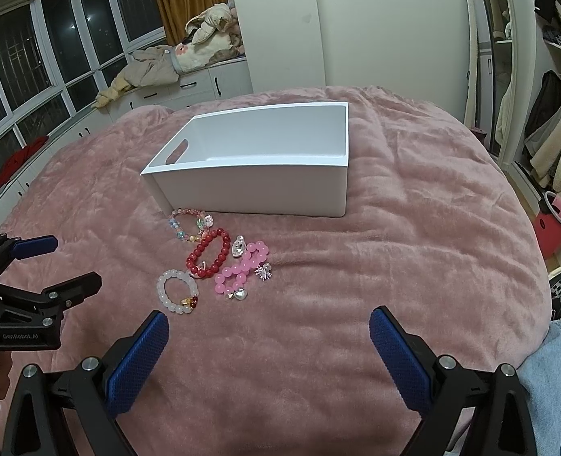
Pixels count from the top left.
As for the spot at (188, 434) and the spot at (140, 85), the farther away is the spot at (140, 85).
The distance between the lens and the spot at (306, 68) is 105 cm.
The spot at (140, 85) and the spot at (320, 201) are 182 cm apart.
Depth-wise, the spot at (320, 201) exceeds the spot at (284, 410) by 14 cm.
